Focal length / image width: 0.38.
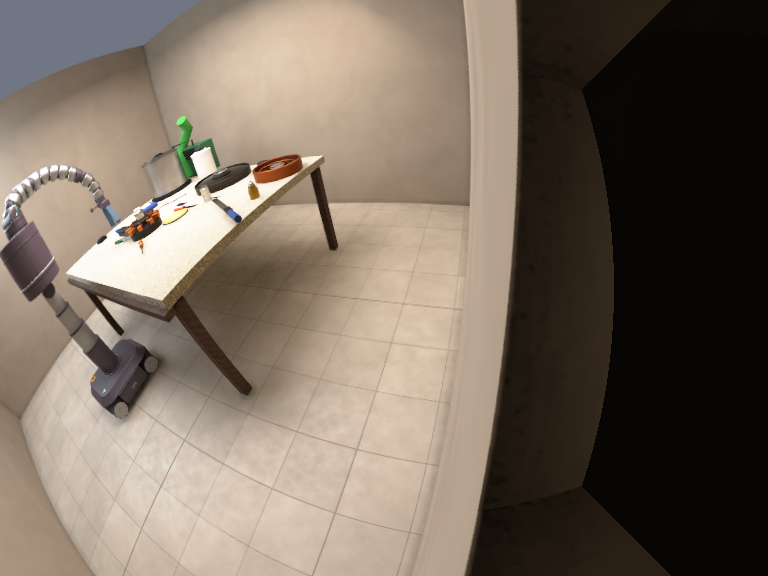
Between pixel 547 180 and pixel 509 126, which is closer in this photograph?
pixel 509 126

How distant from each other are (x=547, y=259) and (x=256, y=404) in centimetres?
149.7

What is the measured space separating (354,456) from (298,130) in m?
2.737

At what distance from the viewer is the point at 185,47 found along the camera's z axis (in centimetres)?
191.9

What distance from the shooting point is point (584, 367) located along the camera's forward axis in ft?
0.363

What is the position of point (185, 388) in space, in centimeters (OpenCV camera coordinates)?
(-119.0, 60.3, 140.4)

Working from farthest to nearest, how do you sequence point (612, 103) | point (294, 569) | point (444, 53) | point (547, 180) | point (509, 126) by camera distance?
point (444, 53)
point (294, 569)
point (547, 180)
point (612, 103)
point (509, 126)

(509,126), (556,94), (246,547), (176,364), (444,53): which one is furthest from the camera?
(444,53)

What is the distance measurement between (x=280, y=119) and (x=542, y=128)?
2.947 metres

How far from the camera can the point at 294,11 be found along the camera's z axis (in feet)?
5.404

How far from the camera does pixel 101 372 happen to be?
1261 mm

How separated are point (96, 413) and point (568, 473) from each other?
255.0 centimetres

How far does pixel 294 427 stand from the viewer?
121.6cm

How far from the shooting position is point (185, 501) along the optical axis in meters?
0.898

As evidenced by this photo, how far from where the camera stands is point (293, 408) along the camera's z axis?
4.244 feet

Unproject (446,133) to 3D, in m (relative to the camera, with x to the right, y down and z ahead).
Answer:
(0.528, -1.305, 2.201)

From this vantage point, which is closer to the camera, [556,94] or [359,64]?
[556,94]

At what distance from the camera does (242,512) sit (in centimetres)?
89.4

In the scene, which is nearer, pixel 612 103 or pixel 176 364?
pixel 612 103

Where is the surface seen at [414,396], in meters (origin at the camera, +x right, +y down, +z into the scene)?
(0.141, 0.502, 1.287)

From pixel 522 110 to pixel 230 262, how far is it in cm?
260.2

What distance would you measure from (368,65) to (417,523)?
116.14 inches

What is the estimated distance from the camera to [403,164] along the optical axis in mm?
2501
